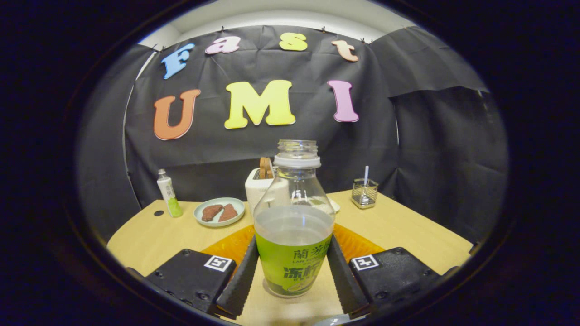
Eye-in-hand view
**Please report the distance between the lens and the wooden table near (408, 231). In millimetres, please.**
281 millimetres

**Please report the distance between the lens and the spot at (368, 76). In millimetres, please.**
724 millimetres

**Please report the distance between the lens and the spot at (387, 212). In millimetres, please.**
415 millimetres

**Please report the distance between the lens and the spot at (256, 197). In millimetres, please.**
376 millimetres

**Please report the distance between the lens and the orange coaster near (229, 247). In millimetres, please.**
86 millimetres

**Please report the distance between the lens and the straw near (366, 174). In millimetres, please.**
531 millimetres

